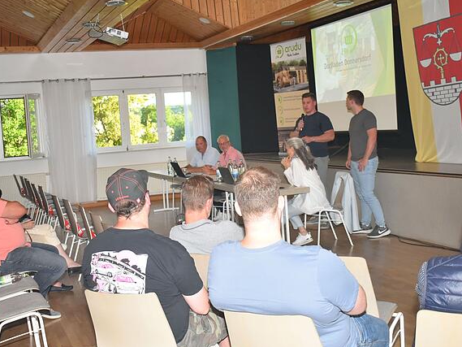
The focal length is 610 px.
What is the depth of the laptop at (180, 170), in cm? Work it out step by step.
Endpoints: (169, 162), (186, 177)
Real span ≈ 32.3 cm
Span in the image = √((186 − 169)² + (177 − 162)²) = 23 px
Depth = focal length × real span / span in the image = 610 × 32.3 / 23 = 856.7 cm
